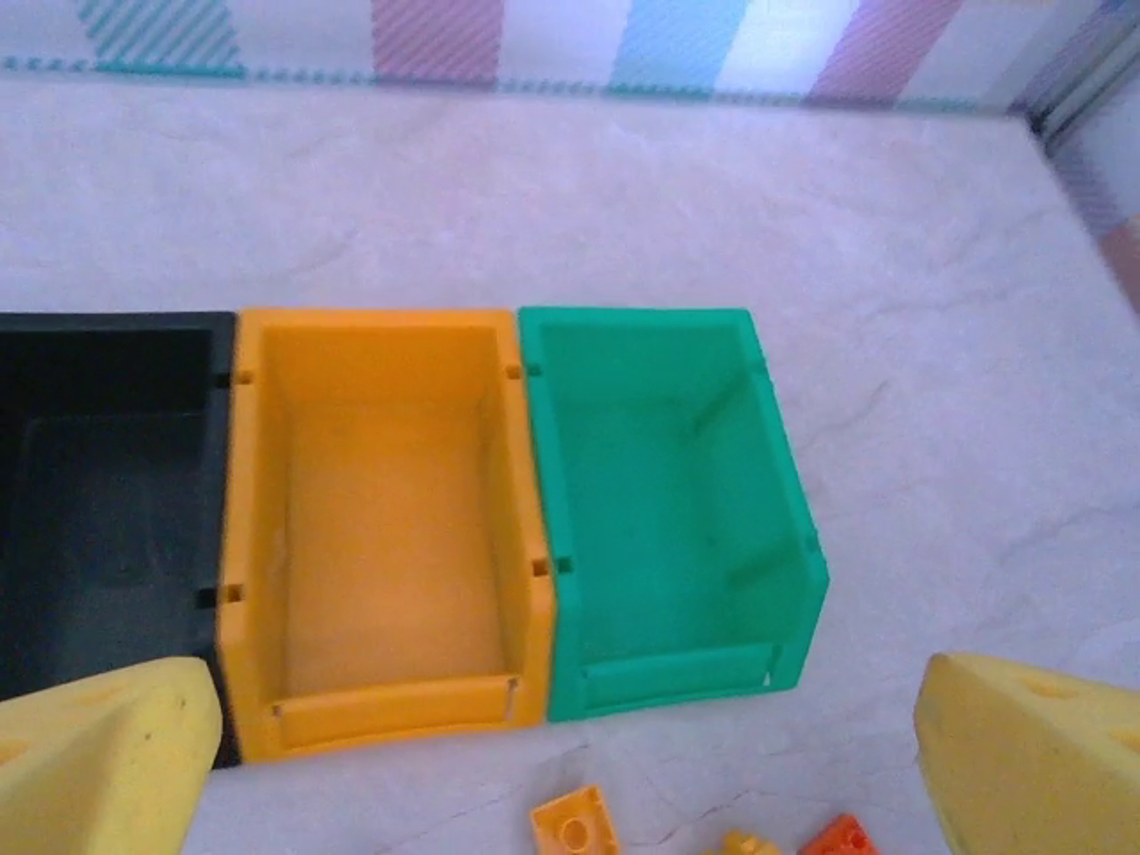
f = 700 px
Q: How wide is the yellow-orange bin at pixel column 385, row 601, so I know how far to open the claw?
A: 11.9 centimeters
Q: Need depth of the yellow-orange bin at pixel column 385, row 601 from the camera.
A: 33.2 centimeters
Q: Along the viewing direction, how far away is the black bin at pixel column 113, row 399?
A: 33.1 centimeters
